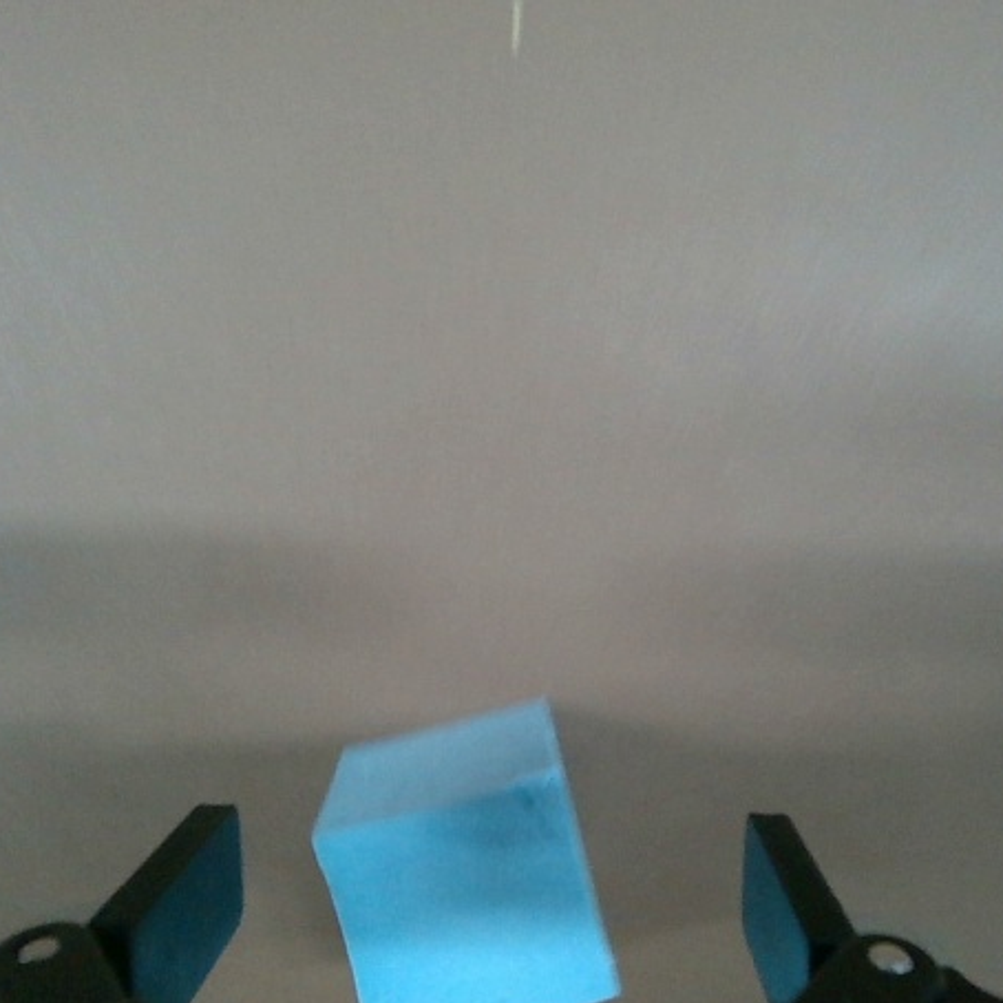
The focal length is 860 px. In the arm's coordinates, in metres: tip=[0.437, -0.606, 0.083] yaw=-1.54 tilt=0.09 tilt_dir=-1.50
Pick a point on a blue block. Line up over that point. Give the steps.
Blue block: pixel (465, 884)
Spot straight below the gripper: (491, 821)
Gap right in the picture ≈ -0.006 m
Gap up in the picture ≈ -0.014 m
Picture right, in the arm's axes = (cos(yaw), sin(yaw)) = (cos(-1.54), sin(-1.54)) = (0.031, -1.000)
Picture up, in the arm's axes = (-sin(yaw), cos(yaw)) = (1.000, 0.031)
Move = gap right × picture right + gap up × picture up = -0.006 × (0.031, -1.000) + (-0.014) × (1.000, 0.031) = (-0.014, 0.006) m
New position = tip + move = (0.437, -0.606) + (-0.014, 0.006) = (0.423, -0.600) m
Length of the move = √((-0.014)² + 0.006²) = 0.015 m
Lined up before moving (within 0.02 m)? 0.015 < 0.02, so yes
